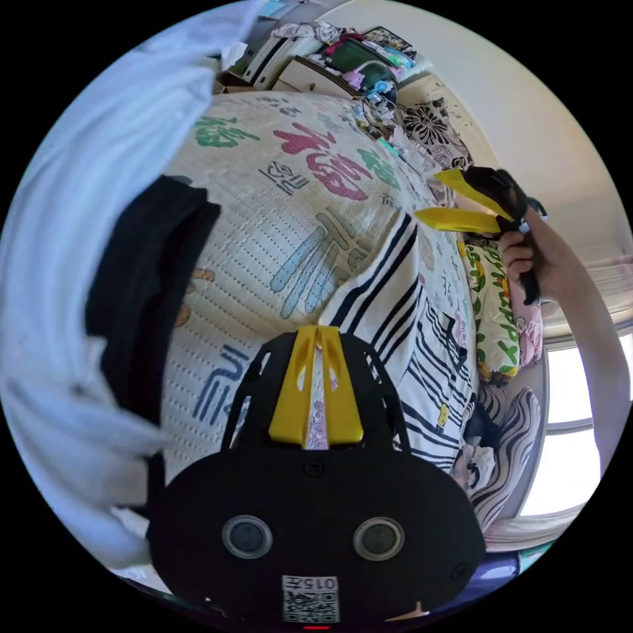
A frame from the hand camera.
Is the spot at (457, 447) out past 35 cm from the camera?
Yep.

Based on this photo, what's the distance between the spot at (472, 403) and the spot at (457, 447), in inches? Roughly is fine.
I'd say 9 in.

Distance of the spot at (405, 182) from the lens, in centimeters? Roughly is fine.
It's roughly 53 cm from the lens.

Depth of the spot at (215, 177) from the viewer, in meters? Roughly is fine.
Maybe 0.16 m.

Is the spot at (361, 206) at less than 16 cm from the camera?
Nope.

